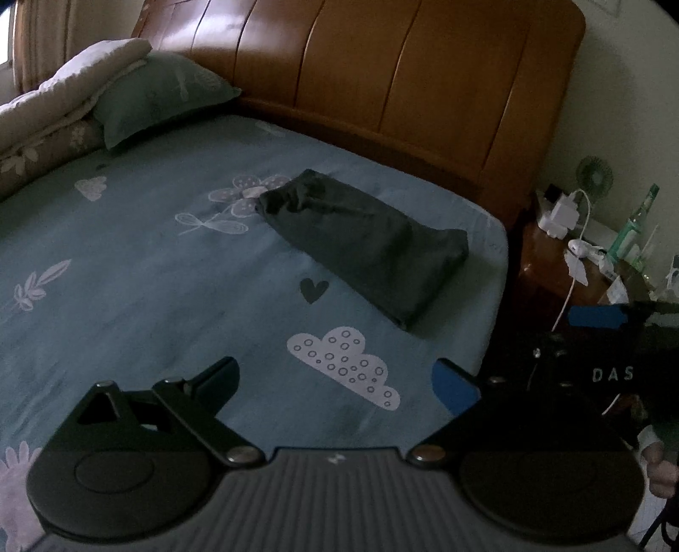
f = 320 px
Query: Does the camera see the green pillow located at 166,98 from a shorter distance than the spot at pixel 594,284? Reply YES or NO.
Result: NO.
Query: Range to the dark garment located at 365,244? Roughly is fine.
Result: It's about 17 inches away.
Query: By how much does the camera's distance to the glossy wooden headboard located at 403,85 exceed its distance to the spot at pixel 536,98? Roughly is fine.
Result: by 5 inches
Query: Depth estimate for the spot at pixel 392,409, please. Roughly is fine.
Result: The camera is 12 inches from the spot at pixel 392,409.
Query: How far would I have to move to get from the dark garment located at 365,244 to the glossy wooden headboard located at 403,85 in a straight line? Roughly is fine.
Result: Straight line: 18 inches.
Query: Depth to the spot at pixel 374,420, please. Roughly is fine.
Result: 11 inches.
